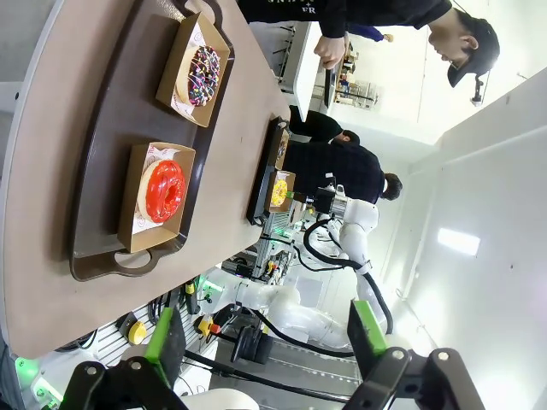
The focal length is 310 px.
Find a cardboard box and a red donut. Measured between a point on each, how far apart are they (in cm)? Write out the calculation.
Cardboard box: at (191, 26), depth ≈ 35.0 cm
Red donut: at (162, 181), depth ≈ 39.9 cm
Difference in the image plane ≈ 20.9 cm
Depth difference = 39.9 - 35.0 = 4.9 cm
Distance = √(difference in the image plane² + depth difference²) = √(20.9² + 4.9²) = 21.5 cm
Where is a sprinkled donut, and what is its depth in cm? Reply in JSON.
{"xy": [200, 66], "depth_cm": 39.8}
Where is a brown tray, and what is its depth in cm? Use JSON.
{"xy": [128, 117], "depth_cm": 34.2}
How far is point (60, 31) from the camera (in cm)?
20.1
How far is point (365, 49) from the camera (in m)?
4.546
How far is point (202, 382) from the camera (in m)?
1.320
